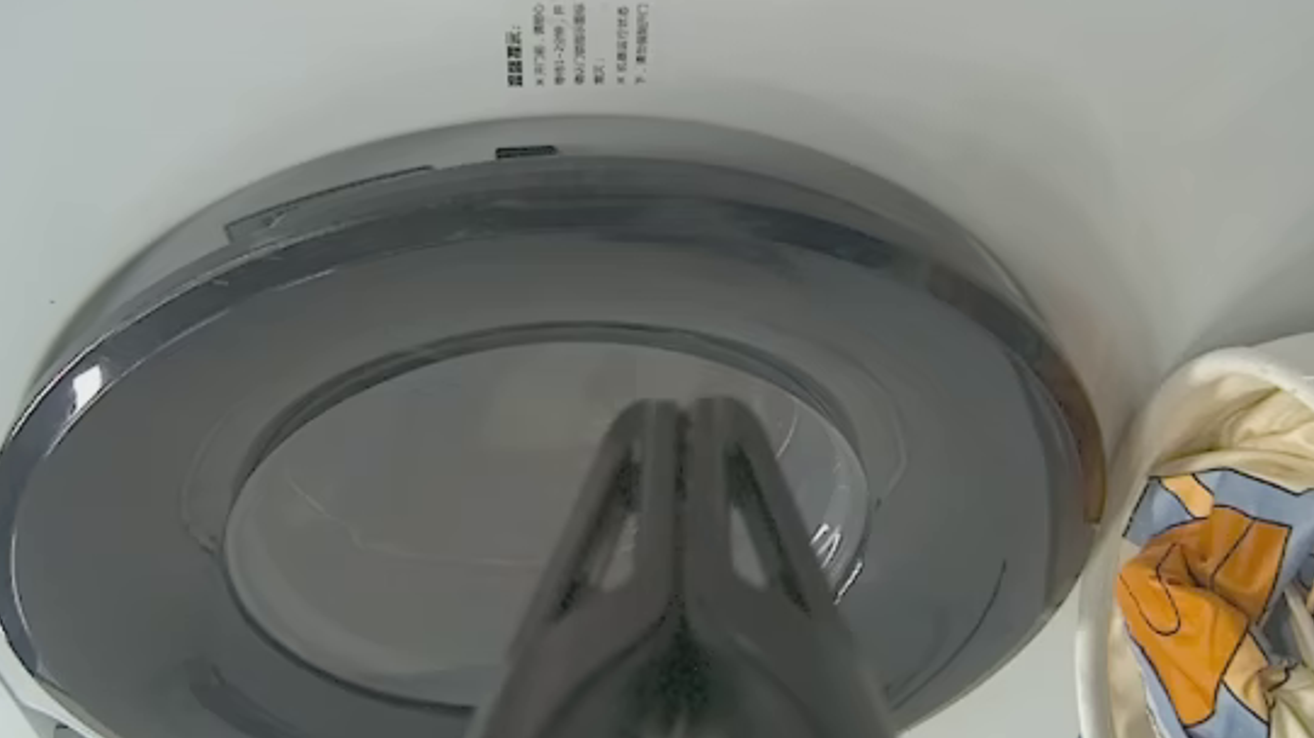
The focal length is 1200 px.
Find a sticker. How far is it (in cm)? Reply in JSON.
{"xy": [569, 40], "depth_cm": 39.5}
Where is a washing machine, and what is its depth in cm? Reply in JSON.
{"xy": [202, 52], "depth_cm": 38.1}
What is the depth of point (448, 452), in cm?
55.2
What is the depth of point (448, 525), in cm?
59.5
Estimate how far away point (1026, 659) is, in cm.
72.2
